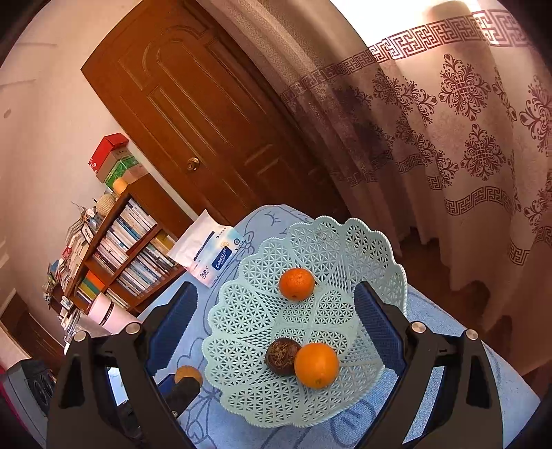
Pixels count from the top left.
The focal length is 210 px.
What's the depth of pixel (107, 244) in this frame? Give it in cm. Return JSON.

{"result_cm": 109.5}

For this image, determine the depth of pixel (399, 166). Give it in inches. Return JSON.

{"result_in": 25.6}

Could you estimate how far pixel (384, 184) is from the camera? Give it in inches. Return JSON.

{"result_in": 29.7}

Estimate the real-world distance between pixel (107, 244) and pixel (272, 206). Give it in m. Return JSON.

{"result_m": 1.270}

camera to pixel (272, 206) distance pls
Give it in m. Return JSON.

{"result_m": 0.498}

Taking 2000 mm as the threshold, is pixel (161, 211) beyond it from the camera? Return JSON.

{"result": false}

